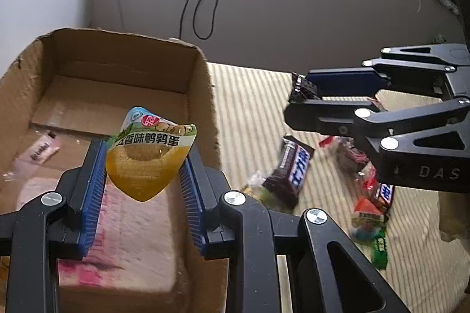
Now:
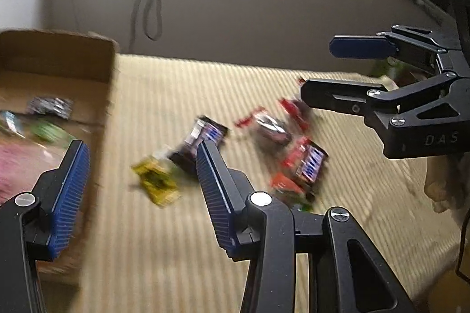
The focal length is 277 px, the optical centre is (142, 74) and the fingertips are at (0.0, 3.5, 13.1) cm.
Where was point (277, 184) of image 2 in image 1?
[360, 208]
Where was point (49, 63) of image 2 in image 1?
[114, 69]
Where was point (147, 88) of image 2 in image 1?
[224, 100]
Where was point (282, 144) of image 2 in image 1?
[363, 165]
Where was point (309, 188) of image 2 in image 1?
[386, 210]
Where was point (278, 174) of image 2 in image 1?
[361, 197]
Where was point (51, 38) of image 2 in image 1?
[119, 39]
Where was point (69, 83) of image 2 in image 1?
[139, 93]
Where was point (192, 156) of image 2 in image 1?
[289, 183]
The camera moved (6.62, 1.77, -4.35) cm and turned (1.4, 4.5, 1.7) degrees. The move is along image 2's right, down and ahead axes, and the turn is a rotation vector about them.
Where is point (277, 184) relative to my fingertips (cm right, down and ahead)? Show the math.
In image 1: (360, 208)
Lens distortion: too large to triangulate
Depth by eye ≈ 23.3 cm
Right of the camera ≈ 13.2 cm
Down from the camera ≈ 10.7 cm
Offset = (right, down, depth) - fingertips = (13.2, 10.7, 23.3) - (0.0, 3.5, 13.1) = (13.2, 7.2, 10.2) cm
Between the fingers? no
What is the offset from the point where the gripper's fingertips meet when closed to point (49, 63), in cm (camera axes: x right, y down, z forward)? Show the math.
In image 1: (114, 69)
Lens distortion: too large to triangulate
Depth by eye ≈ 34.5 cm
Right of the camera ≈ -12.1 cm
Down from the camera ≈ -1.5 cm
Offset = (right, down, depth) - fingertips = (-12.1, -1.5, 34.5) - (0.0, 3.5, 13.1) = (-12.1, -5.0, 21.4) cm
Between the fingers? no
